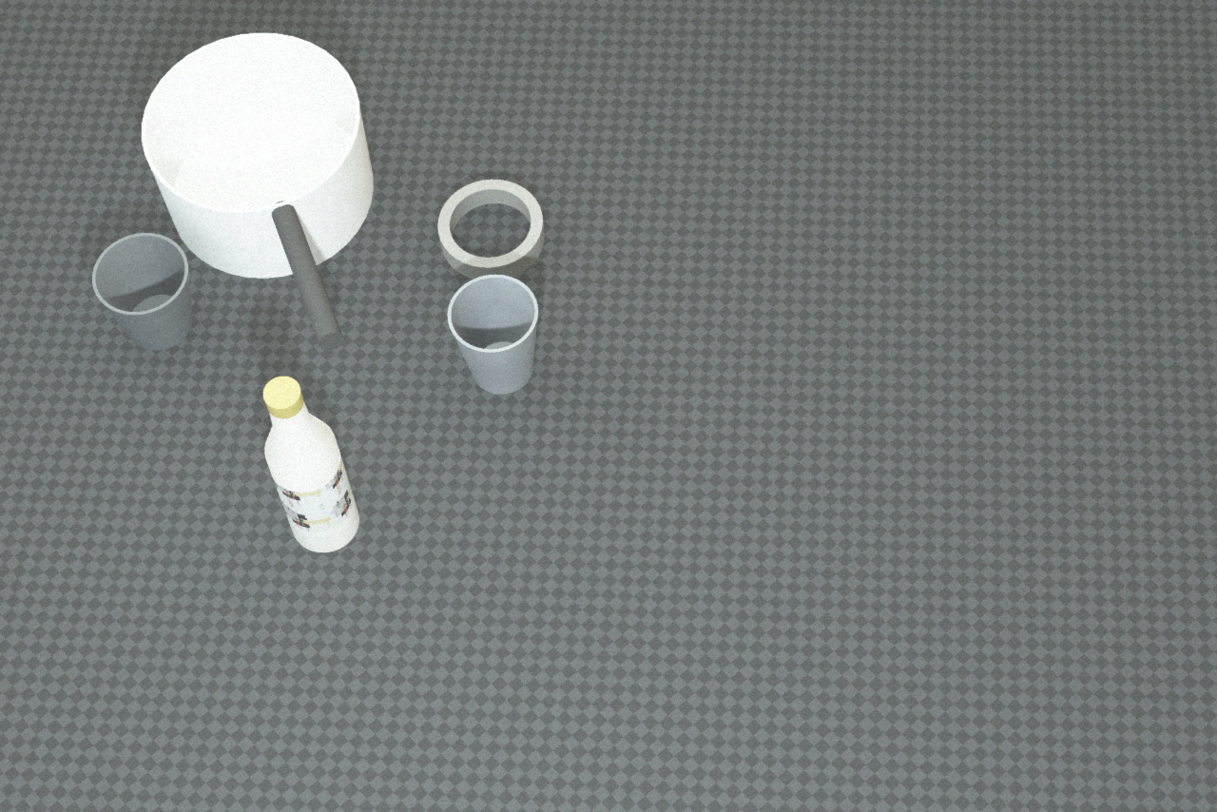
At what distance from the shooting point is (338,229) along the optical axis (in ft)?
7.718

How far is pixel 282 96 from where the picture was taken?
2441 mm

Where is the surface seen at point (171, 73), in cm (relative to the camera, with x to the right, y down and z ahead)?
(-40.4, -30.7, 234.9)

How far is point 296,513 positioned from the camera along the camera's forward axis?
216.7 centimetres

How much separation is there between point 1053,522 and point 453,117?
700 mm

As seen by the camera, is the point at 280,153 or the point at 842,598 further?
the point at 280,153

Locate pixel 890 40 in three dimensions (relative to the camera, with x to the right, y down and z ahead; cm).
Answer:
(27.3, -35.4, 246.4)

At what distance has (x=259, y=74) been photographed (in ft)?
7.914

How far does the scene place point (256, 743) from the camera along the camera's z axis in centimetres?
214.1

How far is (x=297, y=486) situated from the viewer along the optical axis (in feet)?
6.944

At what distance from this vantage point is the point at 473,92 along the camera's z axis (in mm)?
2461

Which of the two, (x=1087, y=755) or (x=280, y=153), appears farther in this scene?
(x=280, y=153)

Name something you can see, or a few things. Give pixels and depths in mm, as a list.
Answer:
- cup [145, 289]: 2352 mm

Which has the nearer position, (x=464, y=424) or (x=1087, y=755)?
(x=1087, y=755)

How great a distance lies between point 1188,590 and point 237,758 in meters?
0.817

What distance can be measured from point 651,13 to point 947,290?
16.70 inches

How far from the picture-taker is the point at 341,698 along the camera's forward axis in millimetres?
2157

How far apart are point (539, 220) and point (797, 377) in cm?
28.5
